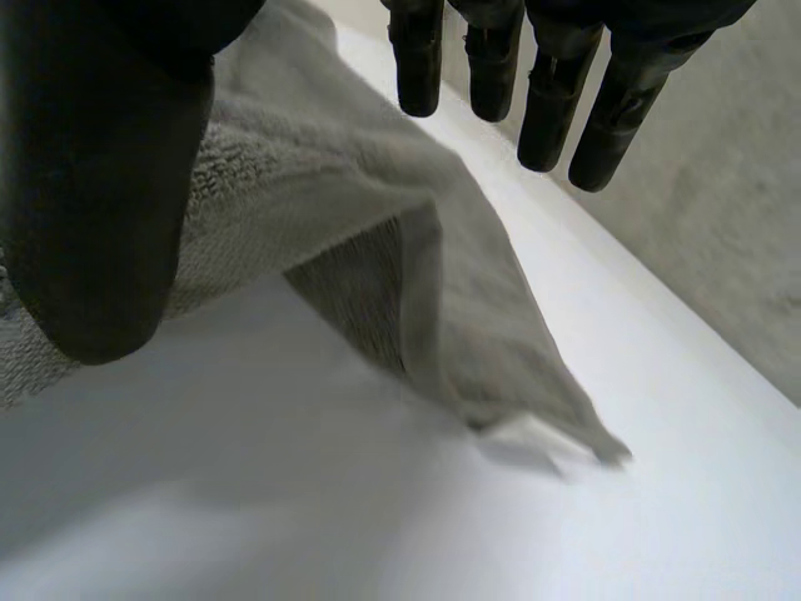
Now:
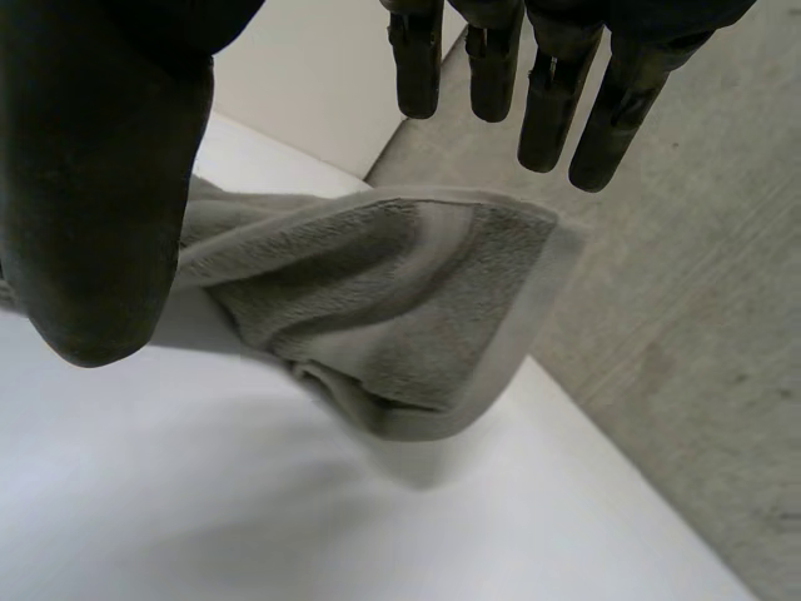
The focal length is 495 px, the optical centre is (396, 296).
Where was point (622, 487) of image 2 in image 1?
[643, 284]
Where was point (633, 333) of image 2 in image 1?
[665, 163]
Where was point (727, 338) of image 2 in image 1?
[753, 153]
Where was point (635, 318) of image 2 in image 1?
[667, 149]
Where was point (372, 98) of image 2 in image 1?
out of view
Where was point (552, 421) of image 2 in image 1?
[582, 234]
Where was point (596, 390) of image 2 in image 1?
[629, 219]
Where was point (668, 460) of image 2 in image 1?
[692, 271]
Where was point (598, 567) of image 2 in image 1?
[603, 304]
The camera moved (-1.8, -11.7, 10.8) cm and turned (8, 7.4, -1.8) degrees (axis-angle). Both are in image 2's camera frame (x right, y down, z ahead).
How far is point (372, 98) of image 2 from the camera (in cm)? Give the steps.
Match in image 1: out of view, so can't triangulate
Depth by eye ≈ 84.2 cm
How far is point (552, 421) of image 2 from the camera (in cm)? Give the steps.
Match in image 1: (582, 234)
Lens distortion: small
Without the rotation = (582, 234) rotated by (-8, -7.4, 1.8) degrees = (512, 309)
Shift in y = 309 - 421 = -112 px
Pixels from centre = 309 - 296 = 13 px
Depth = (focal length · move down - pixels from centre · move ahead) / shift = (495 · (-11.7) - 13 · 10.8) / (-112) = (-5791.5 - 140.4) / (-112) = -5931.9 / (-112) = 53.0 cm
